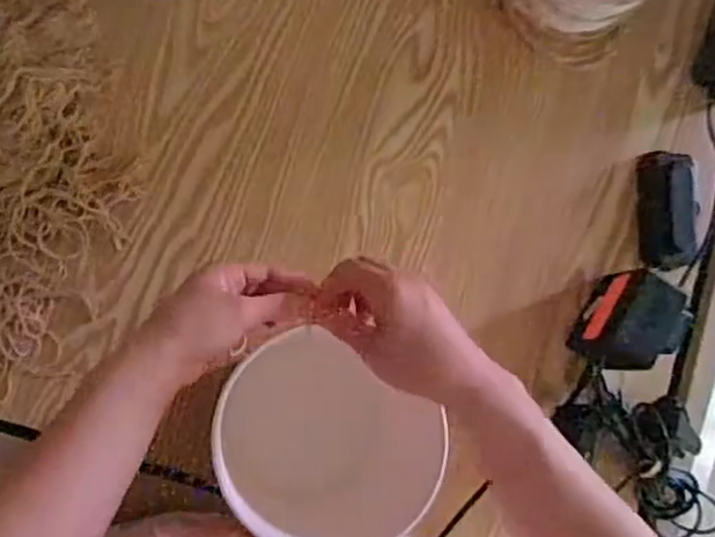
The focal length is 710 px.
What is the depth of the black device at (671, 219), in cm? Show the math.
Endpoints: (665, 151), (665, 272)
Actual size ≈ 11.1 cm
Apparent size = 272 - 151 = 121 px
Depth = focal length × actual size / apparent size = 710 × 11.1 / 121 = 65.1 cm
